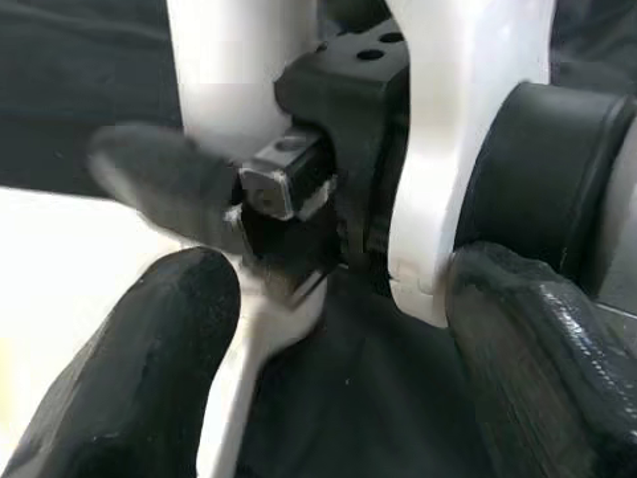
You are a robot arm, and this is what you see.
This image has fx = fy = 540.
Tell me the distance from the viewpoint to the spot at pixel column 442, row 465. Report lengths in millimetres.

187

In the actual world, the spot at pixel column 368, row 387 is how far from the spot at pixel column 371, row 464? Report lengths in millimetres.

29

the spot at pixel column 411, row 152 further than 50 millimetres from cam
Answer yes or no.

yes

Where along the depth axis is the spot at pixel column 441, row 56, counting from the camera? Report lengths in millimetres.

90

Estimate the real-world distance between the spot at pixel column 411, row 152 and the spot at pixel column 442, row 465. Report lengths in millimetres.

130

